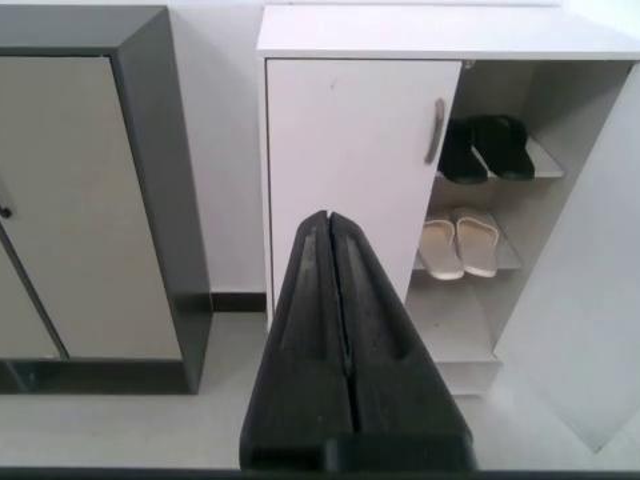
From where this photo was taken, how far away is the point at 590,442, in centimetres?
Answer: 81 centimetres
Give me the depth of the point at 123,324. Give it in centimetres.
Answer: 84 centimetres
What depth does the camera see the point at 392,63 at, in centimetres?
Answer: 55 centimetres
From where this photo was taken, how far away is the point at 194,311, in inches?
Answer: 38 inches
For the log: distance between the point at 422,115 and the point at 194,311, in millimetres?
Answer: 641 millimetres
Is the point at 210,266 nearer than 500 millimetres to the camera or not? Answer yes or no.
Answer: no
